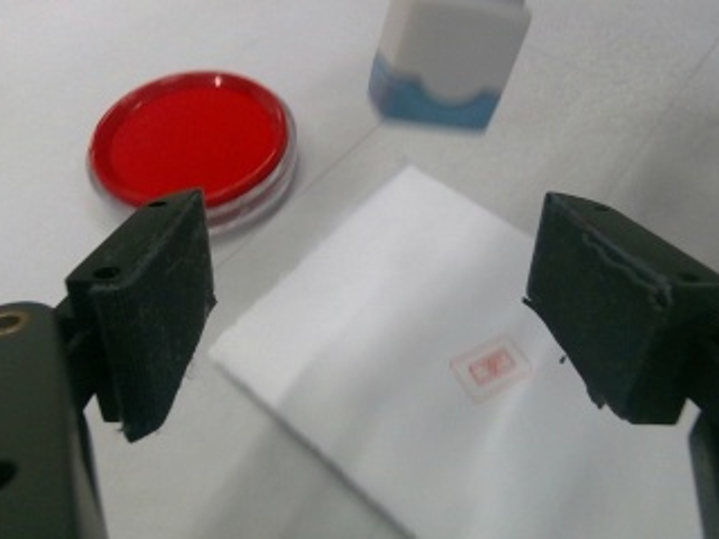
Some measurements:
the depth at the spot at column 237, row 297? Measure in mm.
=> 164 mm
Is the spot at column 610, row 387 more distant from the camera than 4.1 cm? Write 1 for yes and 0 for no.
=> 1
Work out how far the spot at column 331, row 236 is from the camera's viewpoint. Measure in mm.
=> 178 mm
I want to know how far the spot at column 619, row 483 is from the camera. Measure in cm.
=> 13 cm
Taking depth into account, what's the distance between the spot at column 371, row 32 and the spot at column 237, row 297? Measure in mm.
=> 163 mm
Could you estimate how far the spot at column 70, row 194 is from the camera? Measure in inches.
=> 7 in
